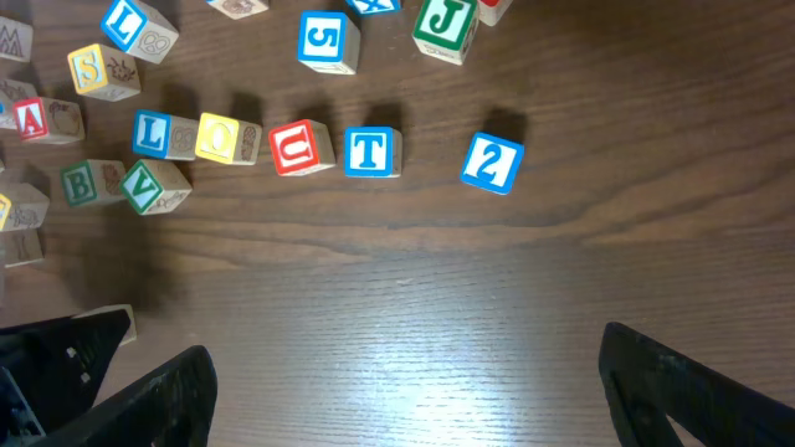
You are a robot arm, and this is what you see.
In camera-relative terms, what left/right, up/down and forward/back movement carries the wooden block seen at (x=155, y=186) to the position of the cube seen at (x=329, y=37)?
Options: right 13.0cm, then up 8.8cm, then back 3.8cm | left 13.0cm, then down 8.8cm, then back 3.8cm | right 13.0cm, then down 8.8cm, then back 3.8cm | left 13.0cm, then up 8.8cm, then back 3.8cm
right 13.0cm, then up 8.8cm, then back 3.8cm
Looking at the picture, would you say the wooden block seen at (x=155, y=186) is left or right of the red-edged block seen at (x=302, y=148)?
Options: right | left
left
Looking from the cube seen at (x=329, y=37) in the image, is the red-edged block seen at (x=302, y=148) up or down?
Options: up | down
down
